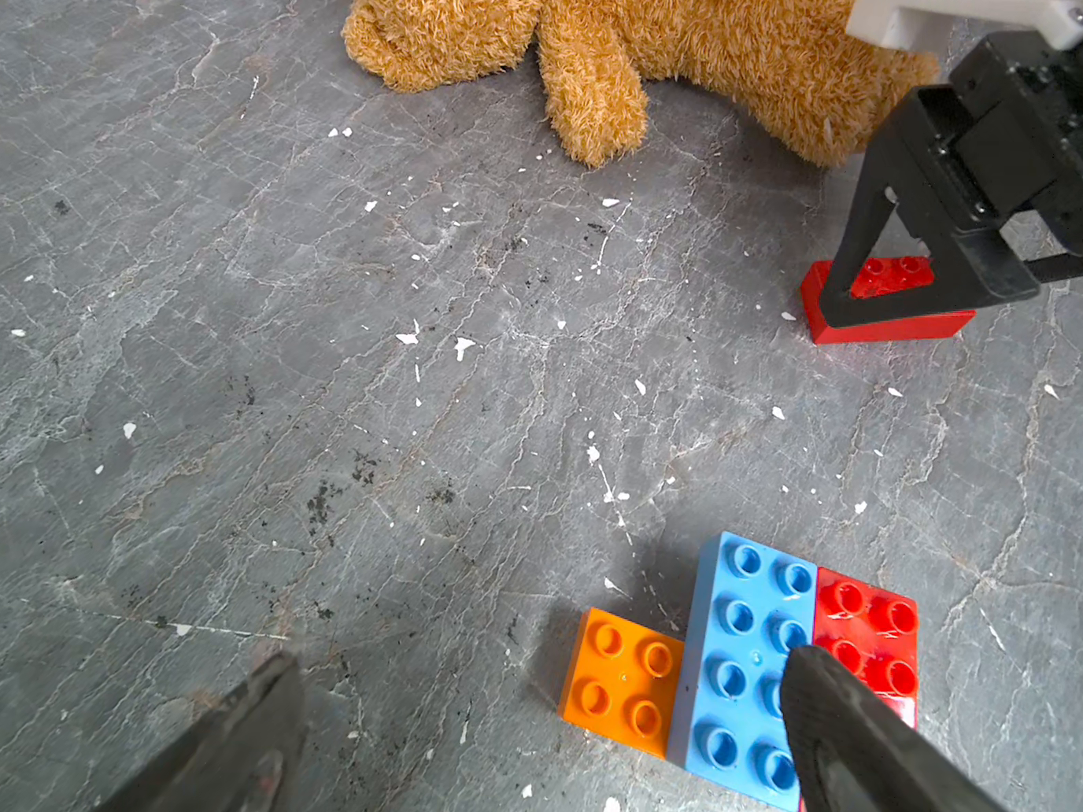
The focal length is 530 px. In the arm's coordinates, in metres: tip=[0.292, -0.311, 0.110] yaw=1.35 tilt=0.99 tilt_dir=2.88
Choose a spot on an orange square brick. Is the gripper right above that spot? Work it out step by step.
Orange square brick: pixel (620, 683)
Where the gripper would land: (530, 700)
Offset right in the image ≈ 0.028 m
Offset up in the image ≈ 0.004 m
Image right, in the arm's axes = (cos(yaw), sin(yaw)) = (cos(1.35), sin(1.35)) = (0.219, 0.976)
Image up, in the arm's axes = (-sin(yaw), cos(yaw)) = (-0.976, 0.219)
Move = offset right × image right + offset up × image up = 0.028 × (0.219, 0.976) + 0.004 × (-0.976, 0.219) = (0.002, 0.028) m
Target = tip + move = (0.292, -0.311) + (0.002, 0.028) = (0.294, -0.283) m
Length of the move = √(0.002² + 0.028²) = 0.028 m
Lined up (within 0.02 m)? 0.028 ≥ 0.02, so no
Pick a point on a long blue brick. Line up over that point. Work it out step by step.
Long blue brick: pixel (734, 660)
Where the gripper would land: (530, 700)
Offset right in the image ≈ 0.057 m
Offset up in the image ≈ 0.009 m
Image right, in the arm's axes = (cos(yaw), sin(yaw)) = (cos(1.35), sin(1.35)) = (0.219, 0.976)
Image up, in the arm's axes = (-sin(yaw), cos(yaw)) = (-0.976, 0.219)
Move = offset right × image right + offset up × image up = 0.057 × (0.219, 0.976) + 0.009 × (-0.976, 0.219) = (0.004, 0.058) m
Target = tip + move = (0.292, -0.311) + (0.004, 0.058) = (0.296, -0.253) m
Length of the move = √(0.004² + 0.058²) = 0.058 m
Lined up already (within 0.02 m)? 0.058 ≥ 0.02, so no
